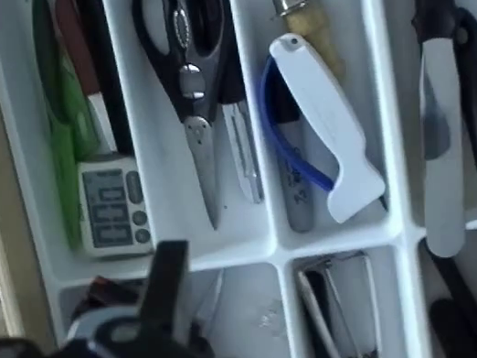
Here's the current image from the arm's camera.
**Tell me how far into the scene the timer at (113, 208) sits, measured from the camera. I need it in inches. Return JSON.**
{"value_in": 21.4}

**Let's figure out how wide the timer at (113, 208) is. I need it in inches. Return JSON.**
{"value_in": 2.2}

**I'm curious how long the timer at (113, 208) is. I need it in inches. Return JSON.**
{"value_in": 3.3}

